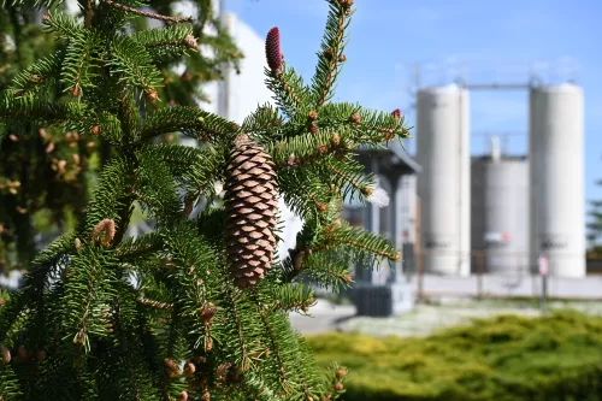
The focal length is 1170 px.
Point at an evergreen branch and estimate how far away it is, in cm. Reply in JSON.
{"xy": [88, 294], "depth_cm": 91.5}
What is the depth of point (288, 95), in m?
1.02
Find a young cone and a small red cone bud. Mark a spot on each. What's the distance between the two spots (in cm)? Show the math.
Young cone: at (249, 212), depth ~ 92.8 cm
Small red cone bud: at (273, 49), depth ~ 100.0 cm
Gap in the image plane ~ 13.9 cm
Depth gap = 100.0 - 92.8 = 7.2 cm
Straight-line distance = sqrt(gap in the image plane**2 + depth gap**2) = sqrt(13.9**2 + 7.2**2) = 15.7 cm
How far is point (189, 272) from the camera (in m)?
0.93
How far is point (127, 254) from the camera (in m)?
1.02
